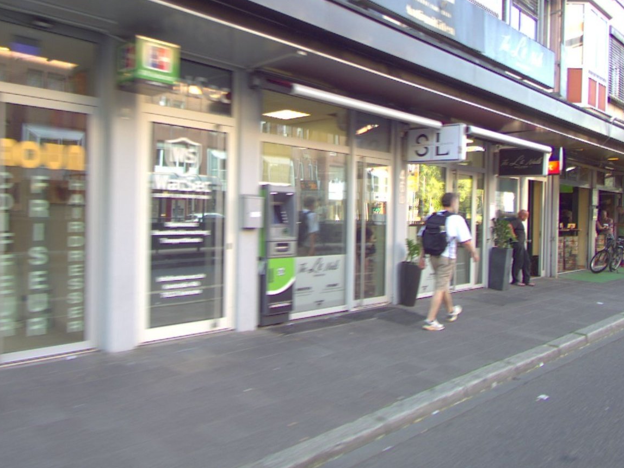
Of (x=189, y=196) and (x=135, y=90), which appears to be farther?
(x=189, y=196)

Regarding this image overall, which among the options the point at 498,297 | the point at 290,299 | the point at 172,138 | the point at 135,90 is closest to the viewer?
the point at 135,90

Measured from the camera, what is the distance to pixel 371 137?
8.59 meters

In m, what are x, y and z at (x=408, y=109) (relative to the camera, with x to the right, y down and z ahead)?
(1.28, -1.64, 7.58)

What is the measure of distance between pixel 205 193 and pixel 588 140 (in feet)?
36.8

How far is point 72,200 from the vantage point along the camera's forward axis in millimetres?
5647

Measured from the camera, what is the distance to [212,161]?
20.7 feet

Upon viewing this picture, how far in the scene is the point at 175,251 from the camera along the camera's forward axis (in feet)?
48.4

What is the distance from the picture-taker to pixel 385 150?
8.54 m

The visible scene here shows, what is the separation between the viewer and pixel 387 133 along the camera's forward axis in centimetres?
890

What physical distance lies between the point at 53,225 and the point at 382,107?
4344 millimetres

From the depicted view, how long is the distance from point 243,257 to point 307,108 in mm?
3002

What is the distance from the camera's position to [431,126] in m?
8.56

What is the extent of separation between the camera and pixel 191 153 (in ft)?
19.0

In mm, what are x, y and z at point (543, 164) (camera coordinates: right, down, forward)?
(4902, -1451, 12451)

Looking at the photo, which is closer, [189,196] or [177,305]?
[189,196]

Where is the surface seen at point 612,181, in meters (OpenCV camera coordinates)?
(9.65, -1.66, 19.23)

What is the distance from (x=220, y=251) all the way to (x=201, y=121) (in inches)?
59.7

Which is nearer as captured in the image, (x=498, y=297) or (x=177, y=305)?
(x=177, y=305)

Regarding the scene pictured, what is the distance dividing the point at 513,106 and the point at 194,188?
6163mm

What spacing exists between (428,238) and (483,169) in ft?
15.5

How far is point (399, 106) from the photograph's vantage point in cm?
834

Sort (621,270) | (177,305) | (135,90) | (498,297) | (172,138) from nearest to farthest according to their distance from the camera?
(135,90)
(172,138)
(177,305)
(498,297)
(621,270)
